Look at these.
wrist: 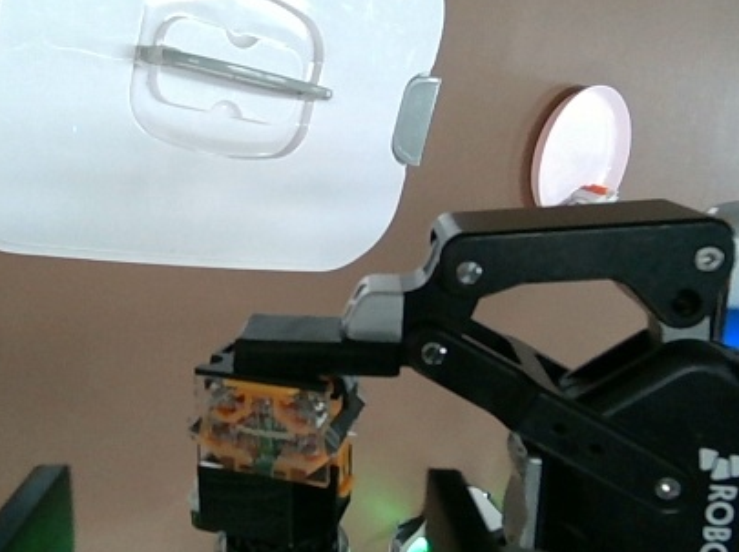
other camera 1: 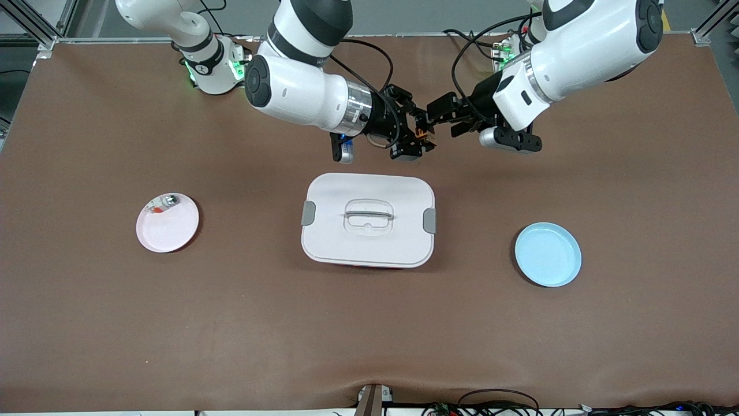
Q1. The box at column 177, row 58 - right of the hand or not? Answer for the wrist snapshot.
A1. no

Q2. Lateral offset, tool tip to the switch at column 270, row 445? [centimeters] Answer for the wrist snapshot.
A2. 0.6 cm to the right, more or less.

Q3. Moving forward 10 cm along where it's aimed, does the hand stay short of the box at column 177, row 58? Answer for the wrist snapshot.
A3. yes

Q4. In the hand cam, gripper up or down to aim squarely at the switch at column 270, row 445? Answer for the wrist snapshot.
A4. That's a move up.

